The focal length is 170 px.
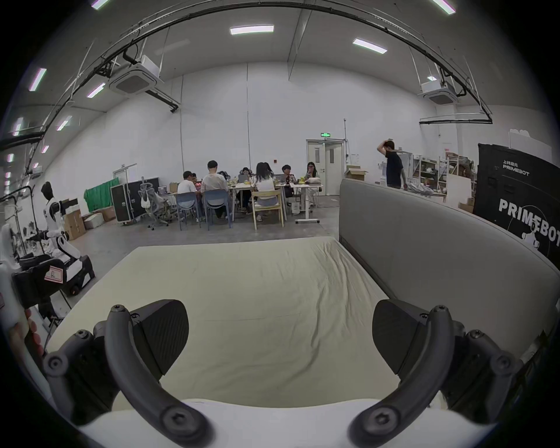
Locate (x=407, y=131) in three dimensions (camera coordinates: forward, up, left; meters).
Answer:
(5.668, 4.555, -6.232)

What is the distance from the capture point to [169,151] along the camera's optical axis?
16.635 ft

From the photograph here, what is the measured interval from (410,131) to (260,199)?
8.412 metres

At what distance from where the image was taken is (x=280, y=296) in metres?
0.781

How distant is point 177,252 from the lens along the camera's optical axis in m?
1.237

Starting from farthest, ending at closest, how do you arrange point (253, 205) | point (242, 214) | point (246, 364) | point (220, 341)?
point (242, 214), point (253, 205), point (220, 341), point (246, 364)

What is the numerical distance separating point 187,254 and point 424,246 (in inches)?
58.81

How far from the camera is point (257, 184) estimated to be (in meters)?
2.845

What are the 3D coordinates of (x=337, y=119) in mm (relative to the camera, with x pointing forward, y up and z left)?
(5384, 4063, -2216)

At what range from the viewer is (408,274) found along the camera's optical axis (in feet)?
1.842

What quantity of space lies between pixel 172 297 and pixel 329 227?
2853 millimetres

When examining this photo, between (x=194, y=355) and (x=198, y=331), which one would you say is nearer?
(x=194, y=355)

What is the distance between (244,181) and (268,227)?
63.68 inches

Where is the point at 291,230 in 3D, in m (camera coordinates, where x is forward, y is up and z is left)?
(3.005, -0.116, -0.216)

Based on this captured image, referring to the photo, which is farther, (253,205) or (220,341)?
(253,205)

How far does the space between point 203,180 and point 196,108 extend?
424.3 centimetres

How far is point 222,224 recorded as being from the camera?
11.494 ft

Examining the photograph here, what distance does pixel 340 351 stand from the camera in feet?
1.530

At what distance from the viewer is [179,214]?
3.303m

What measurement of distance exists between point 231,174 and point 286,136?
96.51 inches

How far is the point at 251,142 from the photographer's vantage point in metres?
5.389

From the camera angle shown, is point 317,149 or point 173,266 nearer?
point 173,266

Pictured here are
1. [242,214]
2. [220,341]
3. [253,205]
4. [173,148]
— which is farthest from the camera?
[173,148]
